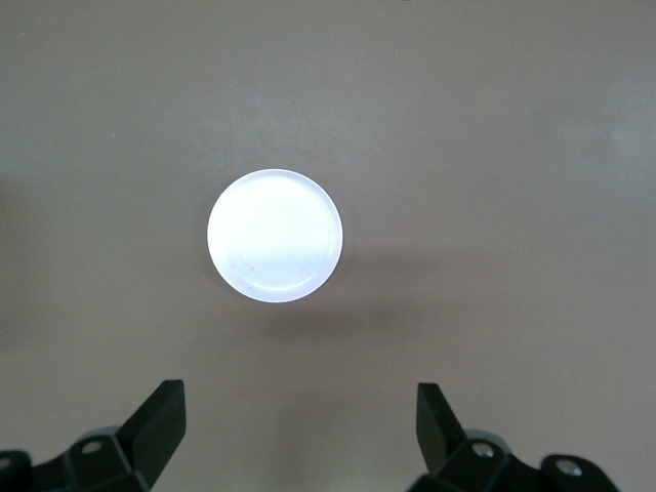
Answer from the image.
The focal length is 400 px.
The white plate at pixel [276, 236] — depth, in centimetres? Its depth is about 56.0 cm.
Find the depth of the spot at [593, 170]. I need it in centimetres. 57.4 cm.
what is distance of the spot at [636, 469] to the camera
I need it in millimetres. I'd estimate 642 mm.
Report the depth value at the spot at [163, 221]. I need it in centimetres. 55.4 cm.
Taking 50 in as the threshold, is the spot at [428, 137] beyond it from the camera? no
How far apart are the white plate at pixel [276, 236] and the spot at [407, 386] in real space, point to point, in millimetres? It's about 304 mm.
